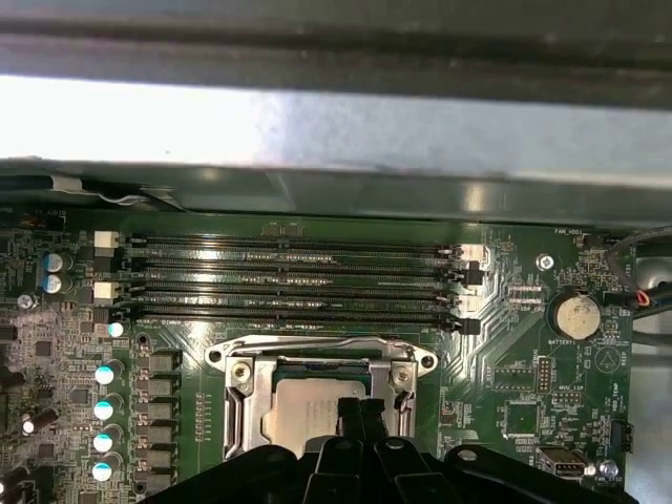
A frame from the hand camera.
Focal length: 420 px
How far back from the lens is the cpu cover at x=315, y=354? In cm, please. approx. 18.2 cm
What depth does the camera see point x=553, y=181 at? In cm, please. approx. 3.7 cm
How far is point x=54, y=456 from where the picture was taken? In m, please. approx. 0.181 m
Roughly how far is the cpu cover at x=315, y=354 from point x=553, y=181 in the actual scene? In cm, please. approx. 15.6 cm
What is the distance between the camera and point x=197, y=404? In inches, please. approx. 7.2 in
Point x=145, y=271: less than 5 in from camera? no
